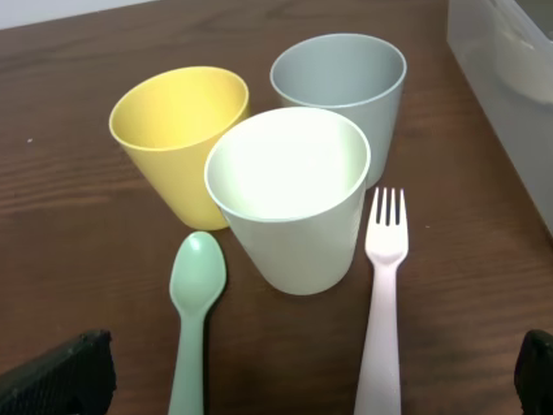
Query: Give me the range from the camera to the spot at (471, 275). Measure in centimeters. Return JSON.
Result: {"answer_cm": 23.3}
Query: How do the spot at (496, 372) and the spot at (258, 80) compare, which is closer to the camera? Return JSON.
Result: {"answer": "spot at (496, 372)"}
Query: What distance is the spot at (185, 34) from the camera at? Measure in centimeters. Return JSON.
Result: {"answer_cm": 48.0}
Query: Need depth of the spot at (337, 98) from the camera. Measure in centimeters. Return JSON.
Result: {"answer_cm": 28.5}
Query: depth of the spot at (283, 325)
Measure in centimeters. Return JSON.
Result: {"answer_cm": 23.3}
